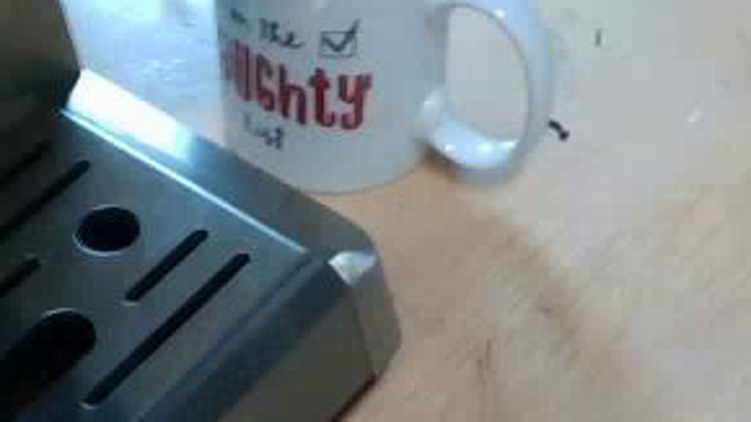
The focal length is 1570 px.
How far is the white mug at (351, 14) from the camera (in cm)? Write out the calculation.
True size ≈ 10.1 cm
Edge pixels: (218, 26), (530, 0)
Size in pixels = √((530 − 218)² + (26 − 0)²) = 313 px
Distance from the camera = focal length × true size ÷ size in pixels = 1570 × 10.1 ÷ 313 = 50.7 cm
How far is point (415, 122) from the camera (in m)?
0.532
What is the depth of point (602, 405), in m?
0.485
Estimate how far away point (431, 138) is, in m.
0.542
